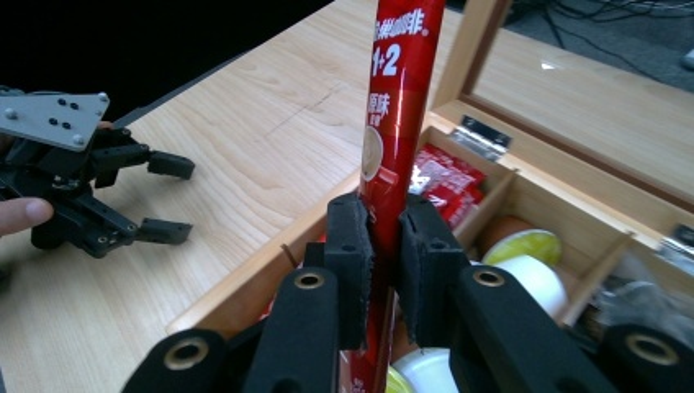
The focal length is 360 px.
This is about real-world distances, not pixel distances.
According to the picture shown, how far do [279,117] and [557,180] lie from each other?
0.933 feet

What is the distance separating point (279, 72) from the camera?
447 millimetres

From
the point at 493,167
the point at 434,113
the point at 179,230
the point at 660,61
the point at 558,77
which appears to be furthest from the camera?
the point at 660,61

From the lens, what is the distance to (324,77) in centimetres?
42.9

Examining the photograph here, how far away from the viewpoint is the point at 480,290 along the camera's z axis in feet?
0.21

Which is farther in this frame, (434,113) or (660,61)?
(660,61)

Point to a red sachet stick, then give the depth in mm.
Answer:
(396, 123), 83 mm

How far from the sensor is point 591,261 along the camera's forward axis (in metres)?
0.22

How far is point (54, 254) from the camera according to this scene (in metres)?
0.33

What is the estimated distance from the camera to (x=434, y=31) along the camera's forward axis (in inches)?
3.00

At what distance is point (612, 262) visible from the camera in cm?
18.8

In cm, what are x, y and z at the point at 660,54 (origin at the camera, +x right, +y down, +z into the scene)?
(115.2, -51.9, 129.9)

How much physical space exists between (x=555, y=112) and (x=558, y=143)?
161mm

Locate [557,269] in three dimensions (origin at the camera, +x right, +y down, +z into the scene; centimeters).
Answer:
(14.2, 4.9, 23.7)

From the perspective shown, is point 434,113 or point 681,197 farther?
point 434,113

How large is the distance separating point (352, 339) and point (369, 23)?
0.49m

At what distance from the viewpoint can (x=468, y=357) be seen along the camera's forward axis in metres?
0.07

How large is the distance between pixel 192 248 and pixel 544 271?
0.27 meters
